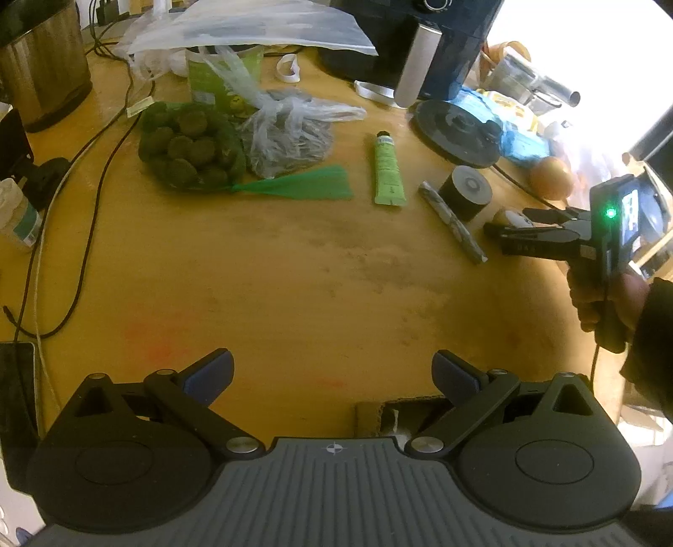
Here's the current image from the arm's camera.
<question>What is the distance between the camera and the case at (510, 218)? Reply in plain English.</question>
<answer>The distance between the lens and the case at (510, 218) is 30.9 centimeters.</answer>
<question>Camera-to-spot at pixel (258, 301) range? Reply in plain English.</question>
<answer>The spot at pixel (258, 301) lies at roughly 24.6 centimeters from the camera.</answer>
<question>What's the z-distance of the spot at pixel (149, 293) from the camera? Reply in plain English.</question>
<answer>From where the picture was taken, the spot at pixel (149, 293) is about 22.4 centimeters away.</answer>
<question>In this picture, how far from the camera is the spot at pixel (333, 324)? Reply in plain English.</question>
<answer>The spot at pixel (333, 324) lies at roughly 25.5 centimeters from the camera.</answer>
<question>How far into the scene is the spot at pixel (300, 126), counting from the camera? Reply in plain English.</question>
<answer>The picture puts the spot at pixel (300, 126) at a depth of 30.4 centimeters.</answer>
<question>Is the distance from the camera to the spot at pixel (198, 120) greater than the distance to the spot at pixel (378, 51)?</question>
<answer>no</answer>
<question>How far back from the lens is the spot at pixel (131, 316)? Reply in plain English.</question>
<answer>The z-distance from the camera to the spot at pixel (131, 316) is 21.3 centimeters.</answer>
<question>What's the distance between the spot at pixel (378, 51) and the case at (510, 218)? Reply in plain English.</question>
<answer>Measured in 3D, the distance from the spot at pixel (378, 51) to the case at (510, 218) is 28.1 centimeters.</answer>
